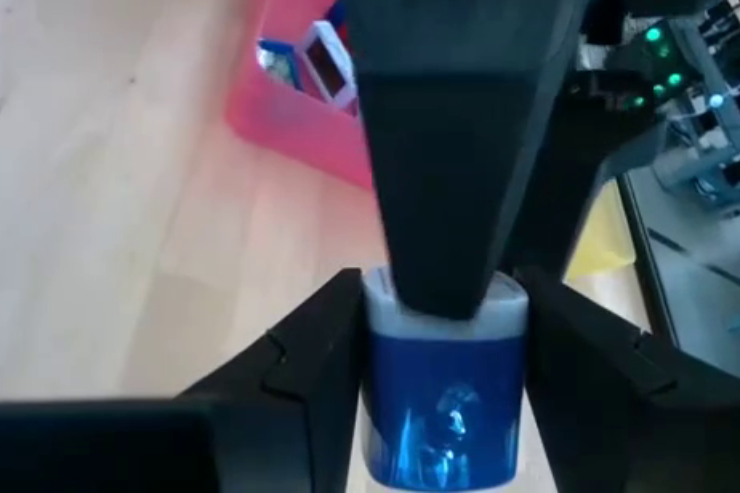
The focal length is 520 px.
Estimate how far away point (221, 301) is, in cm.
28.9
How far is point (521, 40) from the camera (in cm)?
6.6
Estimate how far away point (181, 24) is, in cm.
36.2
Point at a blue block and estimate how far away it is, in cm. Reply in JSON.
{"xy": [444, 407], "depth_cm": 8.7}
